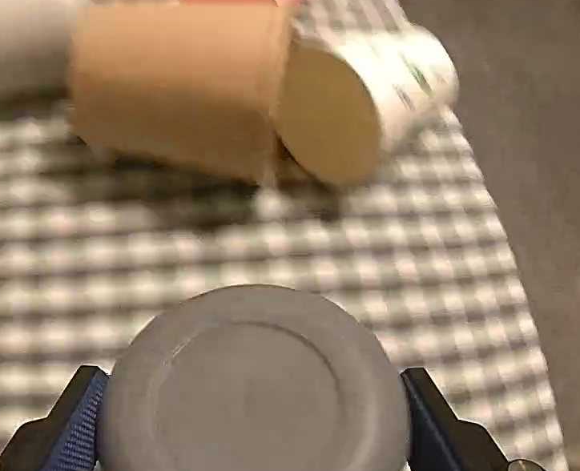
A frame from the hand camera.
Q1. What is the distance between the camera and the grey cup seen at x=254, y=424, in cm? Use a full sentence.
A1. The grey cup seen at x=254, y=424 appears at a camera distance of 9.1 centimetres.

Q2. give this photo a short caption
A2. gripper and cups over a checked cloth

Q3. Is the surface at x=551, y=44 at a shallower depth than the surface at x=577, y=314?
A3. no

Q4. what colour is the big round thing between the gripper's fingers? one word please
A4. grey

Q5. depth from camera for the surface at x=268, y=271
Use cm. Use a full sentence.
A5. In camera coordinates, the surface at x=268, y=271 has a depth of 22.2 centimetres.

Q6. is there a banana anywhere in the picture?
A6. no, there's no banana

